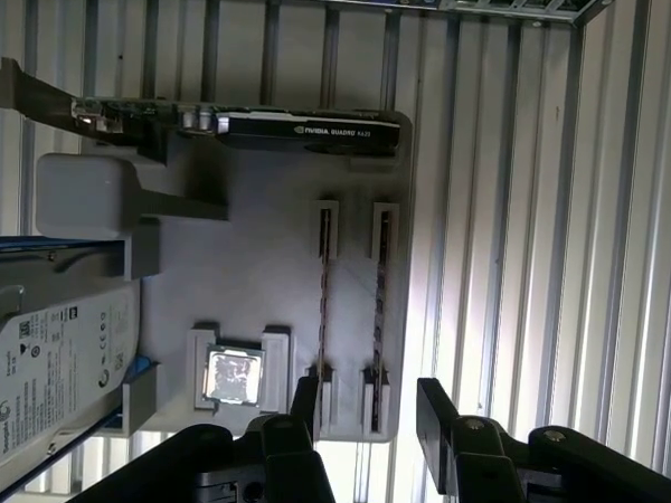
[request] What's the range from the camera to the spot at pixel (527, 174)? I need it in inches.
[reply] 11.3 inches.
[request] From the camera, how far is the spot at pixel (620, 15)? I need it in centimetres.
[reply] Close to 28.0 centimetres.
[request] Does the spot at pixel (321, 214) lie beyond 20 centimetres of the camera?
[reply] Yes
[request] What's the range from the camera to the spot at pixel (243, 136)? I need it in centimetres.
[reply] Estimated at 21.8 centimetres.
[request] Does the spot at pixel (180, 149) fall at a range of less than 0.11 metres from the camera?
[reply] No
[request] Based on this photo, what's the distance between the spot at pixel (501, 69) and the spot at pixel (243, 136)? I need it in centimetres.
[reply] 17.6 centimetres
